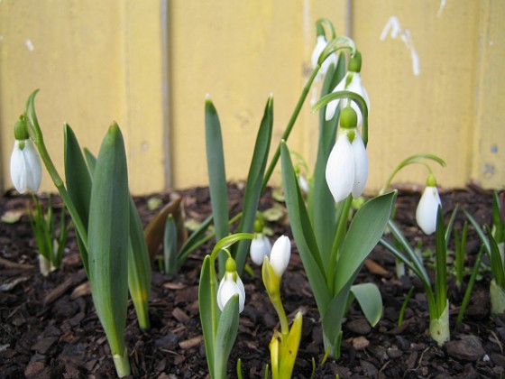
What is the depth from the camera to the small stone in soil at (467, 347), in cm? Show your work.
Edges: (445, 348), (483, 348)
Real size across the view: about 1.9 cm
Size in the image = 483 - 445 = 38 px
Focal length: about 500 px
Distance from the camera = focal length * real size / size in the image = 500 * 1.9 / 38 = 25.0 cm
